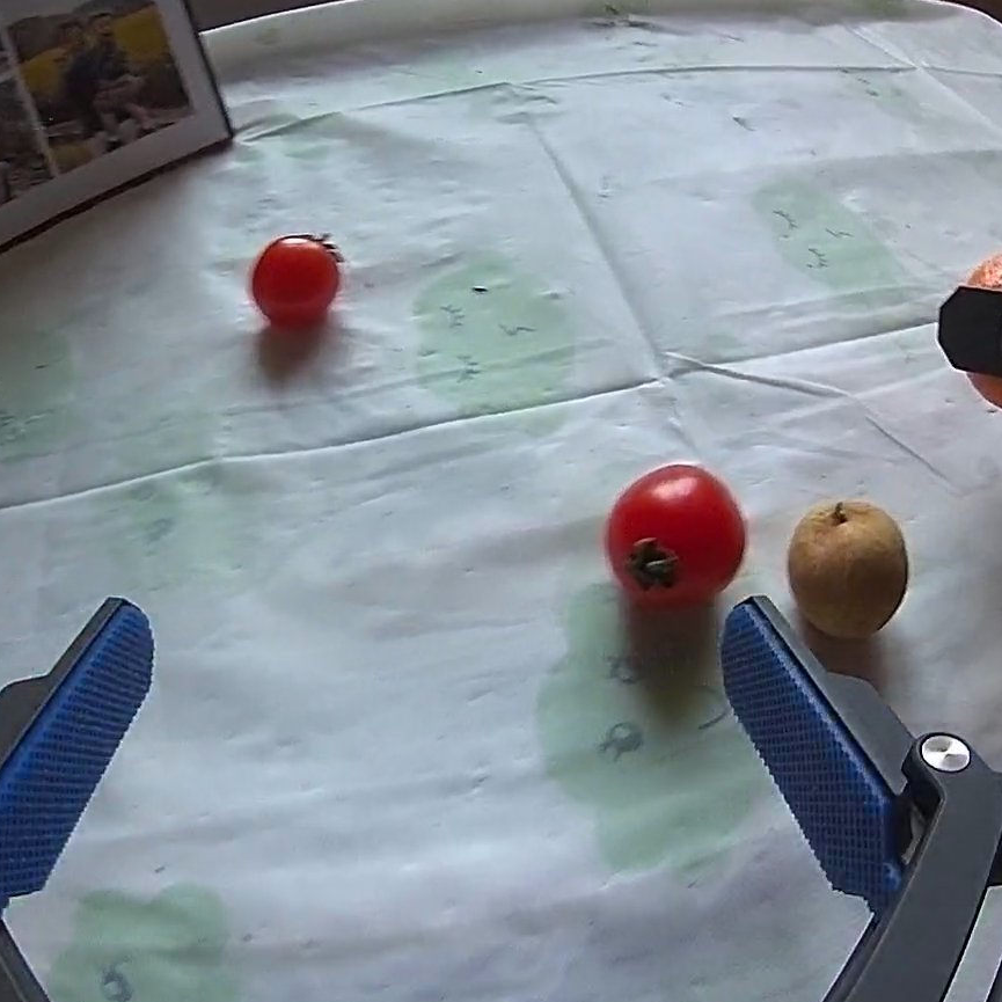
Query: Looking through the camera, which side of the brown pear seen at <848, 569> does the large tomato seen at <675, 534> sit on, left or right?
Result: Left.
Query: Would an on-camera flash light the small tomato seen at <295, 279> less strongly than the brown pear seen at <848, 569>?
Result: Yes.
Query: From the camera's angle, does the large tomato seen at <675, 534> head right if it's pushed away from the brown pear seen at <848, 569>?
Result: No.
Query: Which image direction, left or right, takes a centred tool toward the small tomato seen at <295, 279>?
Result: Left.
